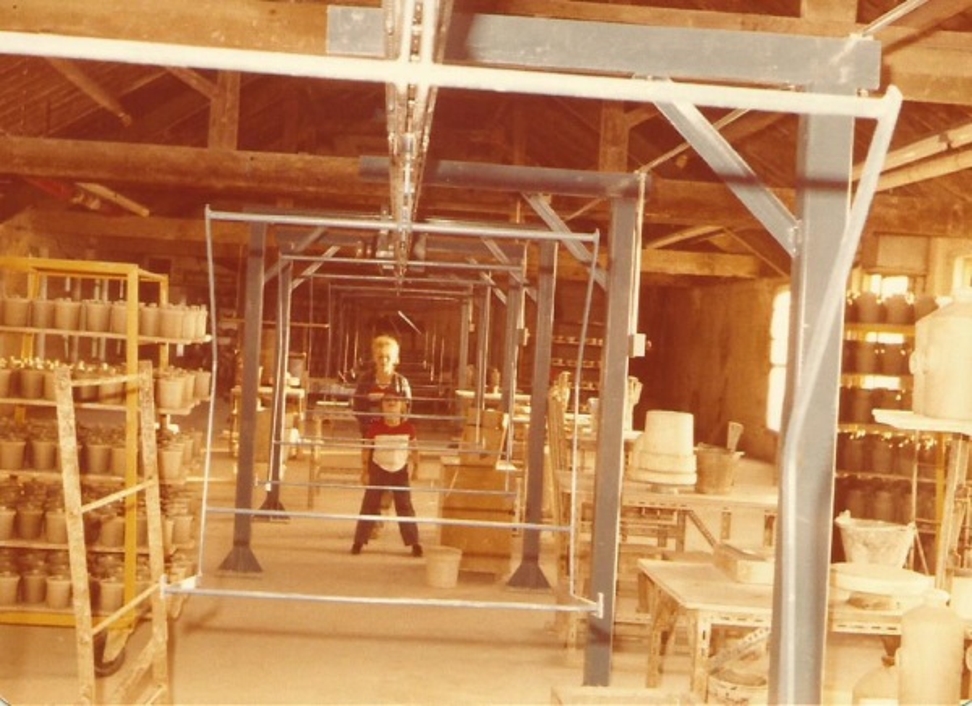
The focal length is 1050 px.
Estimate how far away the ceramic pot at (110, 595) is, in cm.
595.7
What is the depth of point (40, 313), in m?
6.305
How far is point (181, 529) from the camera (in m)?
6.578
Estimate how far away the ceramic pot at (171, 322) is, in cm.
650.8
